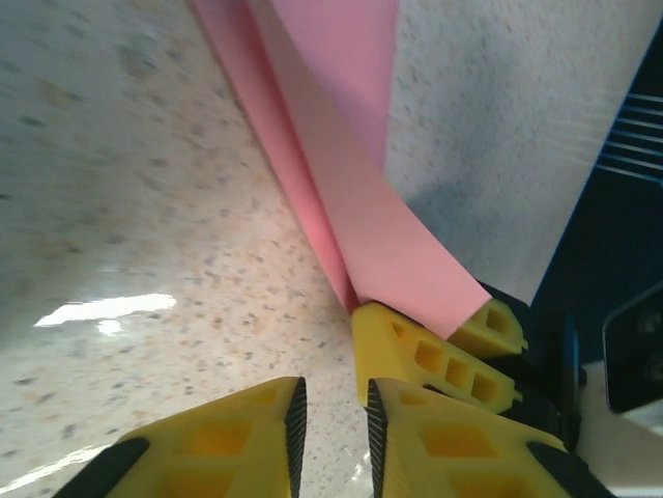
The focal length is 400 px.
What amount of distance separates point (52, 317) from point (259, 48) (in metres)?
0.081

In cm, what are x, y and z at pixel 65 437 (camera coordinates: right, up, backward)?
(-6.9, -4.9, -10.4)

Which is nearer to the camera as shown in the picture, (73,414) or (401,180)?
(73,414)

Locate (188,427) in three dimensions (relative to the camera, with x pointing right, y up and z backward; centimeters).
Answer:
(-2.4, -3.0, -6.8)

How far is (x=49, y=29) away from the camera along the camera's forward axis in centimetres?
7.1

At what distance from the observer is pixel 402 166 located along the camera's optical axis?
179 millimetres

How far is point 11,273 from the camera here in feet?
0.265

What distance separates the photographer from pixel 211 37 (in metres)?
0.093

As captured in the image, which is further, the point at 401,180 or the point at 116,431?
the point at 401,180

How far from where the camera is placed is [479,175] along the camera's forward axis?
253 mm

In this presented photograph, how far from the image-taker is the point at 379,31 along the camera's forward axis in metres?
0.134

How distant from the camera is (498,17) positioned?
0.633 ft

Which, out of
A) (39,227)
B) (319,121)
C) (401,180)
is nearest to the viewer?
(39,227)

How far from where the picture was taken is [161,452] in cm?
6.1

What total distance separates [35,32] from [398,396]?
0.306 feet

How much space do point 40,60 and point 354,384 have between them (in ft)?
0.676

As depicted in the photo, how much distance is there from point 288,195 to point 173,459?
8.7cm
